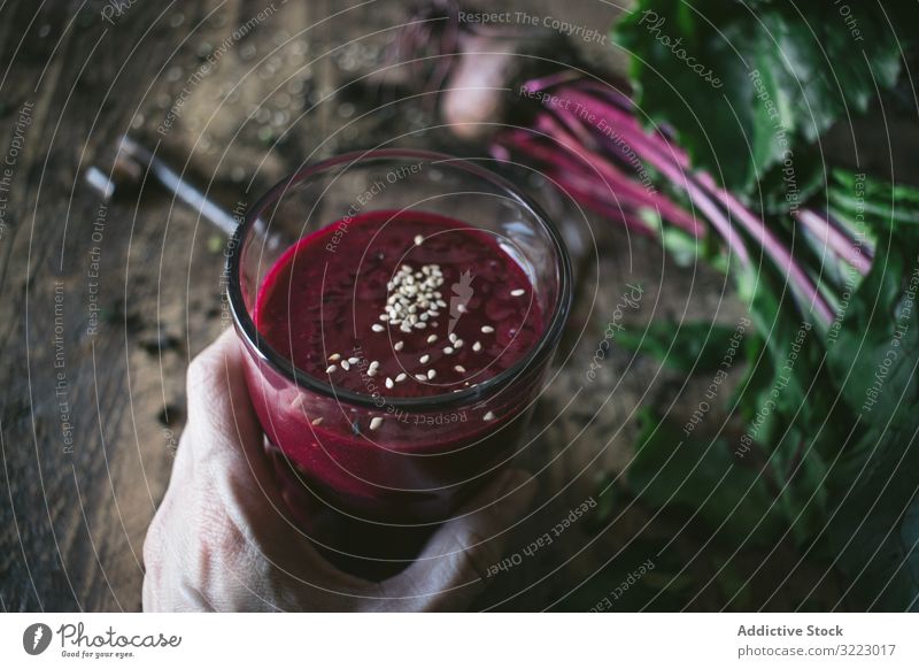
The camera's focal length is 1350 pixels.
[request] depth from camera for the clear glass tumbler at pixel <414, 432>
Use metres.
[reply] Roughly 0.32 metres.
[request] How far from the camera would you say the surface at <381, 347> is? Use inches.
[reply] Roughly 13 inches.
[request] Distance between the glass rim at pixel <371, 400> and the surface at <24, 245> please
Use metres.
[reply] Roughly 0.17 metres.
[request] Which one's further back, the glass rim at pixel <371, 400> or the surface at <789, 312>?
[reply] The surface at <789, 312>.
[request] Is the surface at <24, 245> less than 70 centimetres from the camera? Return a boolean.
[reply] True
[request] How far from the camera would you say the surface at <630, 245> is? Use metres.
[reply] Roughly 0.47 metres.
